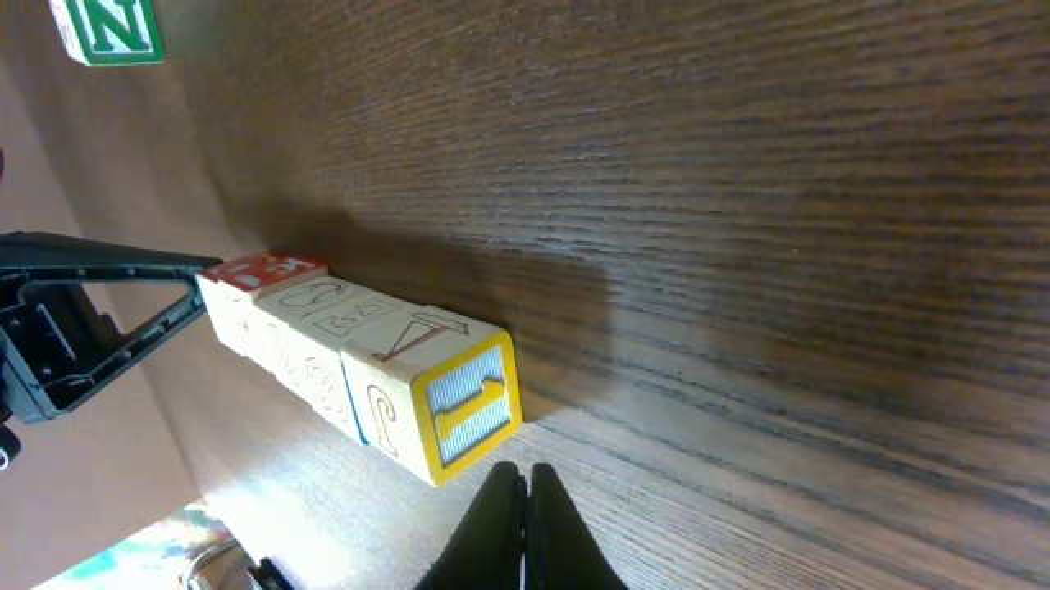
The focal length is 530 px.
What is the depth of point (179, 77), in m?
0.235
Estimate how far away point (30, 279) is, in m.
0.194
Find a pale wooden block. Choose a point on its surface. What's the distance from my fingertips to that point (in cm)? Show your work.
Where the fingertips would meet: at (519, 488), depth ≈ 9.5 cm
Pale wooden block: at (429, 361), depth ≈ 12.2 cm
Forward = object depth - fingertip depth = 12.2 - 9.5 = 2.7 cm
Right of the fingertips ≈ -2.1 cm
Down from the fingertips ≈ -1.9 cm
Straight-line distance = √(forward² + right² + down²) = √(2.7² + (-2.1)² + (-1.9)²) = 3.9 cm
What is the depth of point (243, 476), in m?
0.477
